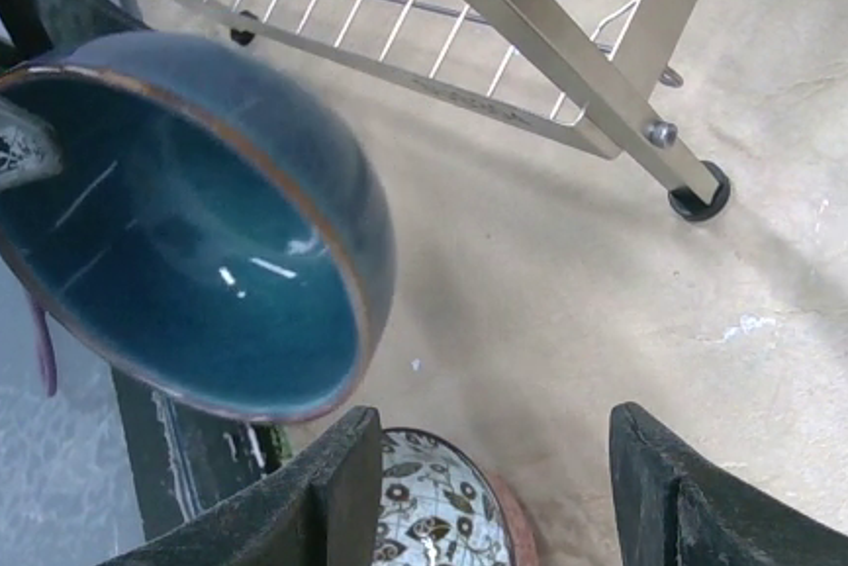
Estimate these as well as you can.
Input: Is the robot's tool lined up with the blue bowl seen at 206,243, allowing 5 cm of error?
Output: no
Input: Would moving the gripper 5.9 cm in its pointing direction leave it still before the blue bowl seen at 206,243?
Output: yes
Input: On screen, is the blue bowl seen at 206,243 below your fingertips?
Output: no
